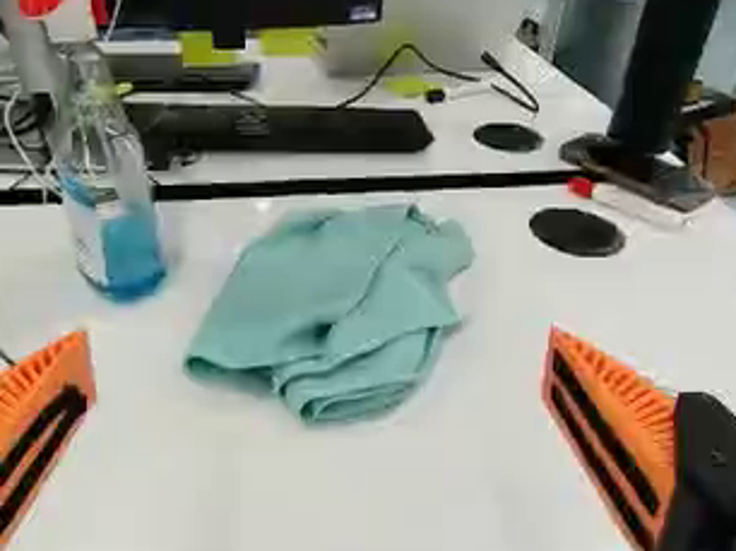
Prompt: With columns numbered from the left edge, is the column shift that would bring the black round disc to the centre negative or positive?
Response: Negative

Prompt: Sweeping sideways from the photo's centre, which direction gets you to the edge without ever passing the black round disc, right or left?
Response: Left

